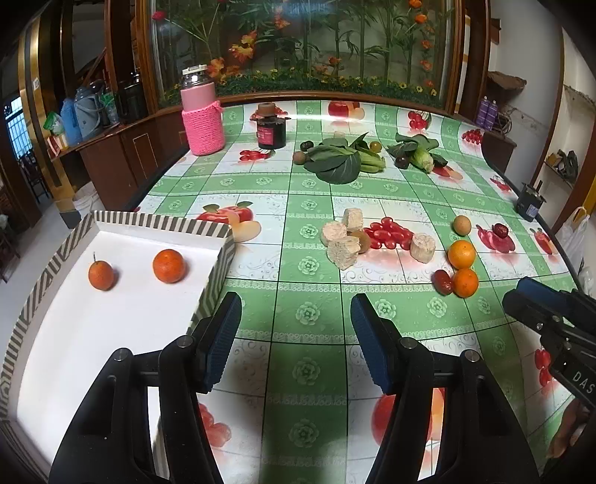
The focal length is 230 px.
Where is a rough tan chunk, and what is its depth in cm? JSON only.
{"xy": [342, 251], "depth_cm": 20.8}
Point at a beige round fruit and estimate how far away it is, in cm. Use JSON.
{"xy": [462, 226], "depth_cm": 24.1}
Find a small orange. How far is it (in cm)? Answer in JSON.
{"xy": [464, 279], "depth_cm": 18.1}
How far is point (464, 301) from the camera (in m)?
0.187
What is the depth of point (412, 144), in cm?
36.6
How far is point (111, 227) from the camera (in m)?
0.234
